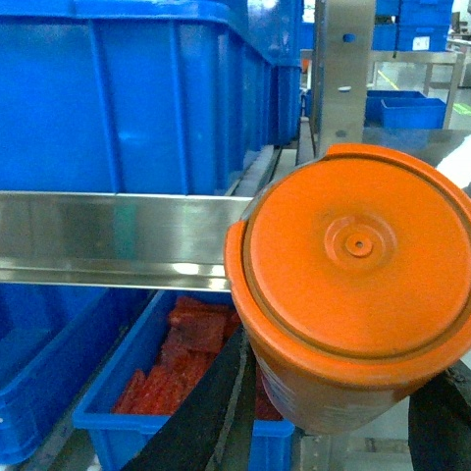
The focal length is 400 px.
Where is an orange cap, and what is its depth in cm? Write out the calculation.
Position in the image: (363, 272)
Edges: (297, 169), (431, 375)
Size in pixels = sqrt((431 - 297)^2 + (375 - 169)^2) = 246 px
True size ≈ 4.0 cm
Distance = focal length * true size / size in pixels = 400 * 4.0 / 246 = 6.5 cm
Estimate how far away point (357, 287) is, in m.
0.06
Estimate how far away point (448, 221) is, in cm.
6.7
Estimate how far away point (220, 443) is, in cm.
6.3
